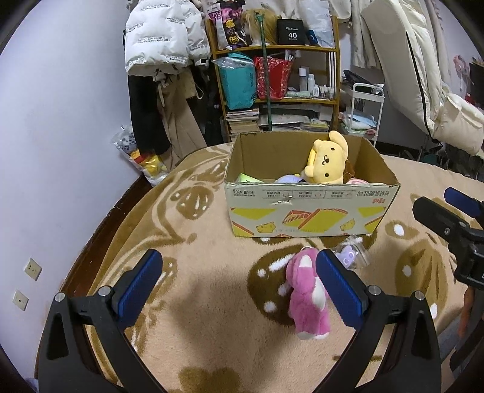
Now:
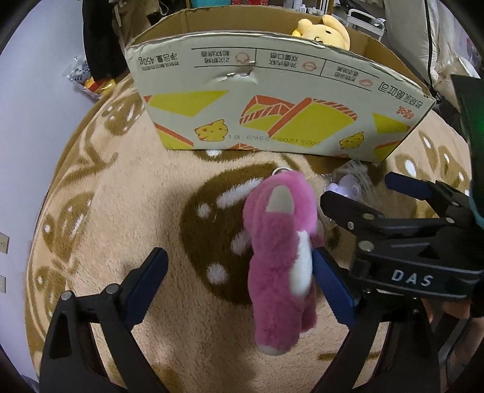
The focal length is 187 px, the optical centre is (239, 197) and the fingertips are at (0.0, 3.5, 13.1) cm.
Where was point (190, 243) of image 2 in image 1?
[253, 290]
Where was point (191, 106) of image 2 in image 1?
[256, 215]
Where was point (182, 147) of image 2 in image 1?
[246, 235]
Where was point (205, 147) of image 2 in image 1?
[260, 235]
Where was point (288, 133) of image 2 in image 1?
[309, 227]
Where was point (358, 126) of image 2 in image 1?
[349, 216]
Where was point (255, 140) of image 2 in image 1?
[290, 231]
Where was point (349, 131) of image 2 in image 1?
[344, 220]
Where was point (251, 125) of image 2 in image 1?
[288, 224]
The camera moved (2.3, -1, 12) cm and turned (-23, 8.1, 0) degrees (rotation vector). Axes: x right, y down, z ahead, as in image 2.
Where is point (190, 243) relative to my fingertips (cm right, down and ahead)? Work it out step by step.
Match in image 1: (253, 290)
Lens distortion: too large to triangulate
Depth by eye ~ 14.2 cm
Right of the camera ~ -3.9 cm
Down from the camera ~ 3.6 cm
Offset = (right, down, depth) - fingertips = (-3.9, 3.6, 14.2) - (0.0, 3.5, 13.1) = (-3.9, 0.1, 1.1) cm
Between the fingers? maybe
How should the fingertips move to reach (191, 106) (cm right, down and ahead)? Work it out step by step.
Match in image 1: (256, 215)
Lens distortion: too large to triangulate
Depth by eye ~ 12.0 cm
Right of the camera ~ -3.5 cm
Down from the camera ~ -6.5 cm
Offset = (right, down, depth) - fingertips = (-3.5, -6.5, 12.0) - (0.0, 3.5, 13.1) = (-3.5, -10.0, -1.1) cm
Between the fingers? no
